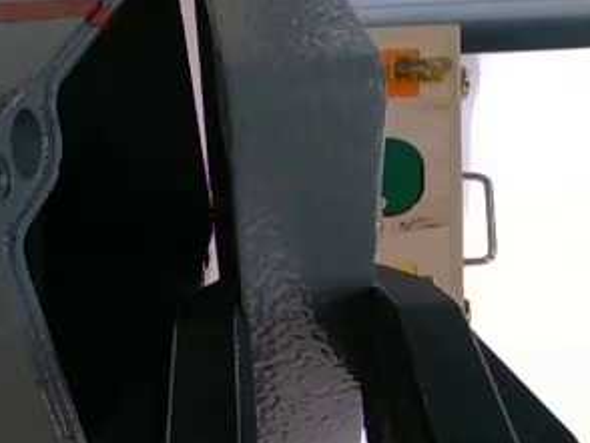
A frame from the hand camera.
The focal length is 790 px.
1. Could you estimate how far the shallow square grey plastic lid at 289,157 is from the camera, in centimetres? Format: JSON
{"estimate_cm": 8.1}
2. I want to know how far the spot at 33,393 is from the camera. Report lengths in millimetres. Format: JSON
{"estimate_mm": 85}
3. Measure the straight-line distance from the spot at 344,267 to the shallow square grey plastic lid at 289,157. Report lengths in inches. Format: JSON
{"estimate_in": 0.6}
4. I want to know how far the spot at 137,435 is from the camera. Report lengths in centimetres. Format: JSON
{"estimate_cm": 6.8}
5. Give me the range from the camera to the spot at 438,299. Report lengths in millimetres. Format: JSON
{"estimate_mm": 88}
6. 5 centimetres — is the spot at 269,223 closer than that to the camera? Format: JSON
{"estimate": false}
